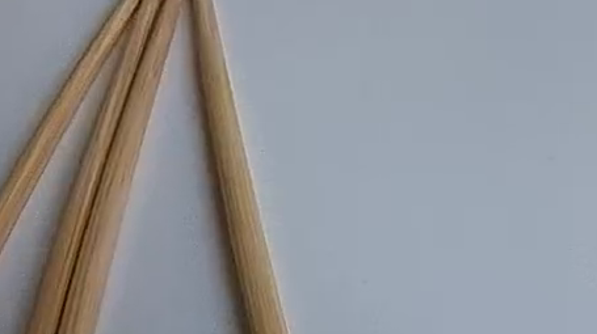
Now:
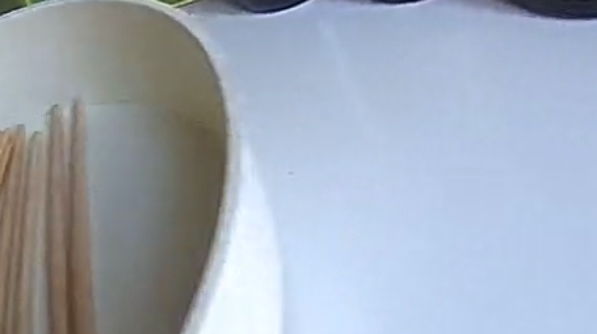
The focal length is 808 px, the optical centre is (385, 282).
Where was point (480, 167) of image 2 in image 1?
out of view
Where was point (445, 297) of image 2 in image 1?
out of view
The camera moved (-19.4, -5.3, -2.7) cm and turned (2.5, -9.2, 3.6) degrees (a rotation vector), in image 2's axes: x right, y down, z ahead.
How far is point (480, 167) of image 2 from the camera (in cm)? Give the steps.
Same point in image 1: out of view, so can't triangulate
Estimated depth ≈ 30.6 cm
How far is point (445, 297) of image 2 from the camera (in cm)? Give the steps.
Same point in image 1: out of view, so can't triangulate
Estimated depth ≈ 27.9 cm
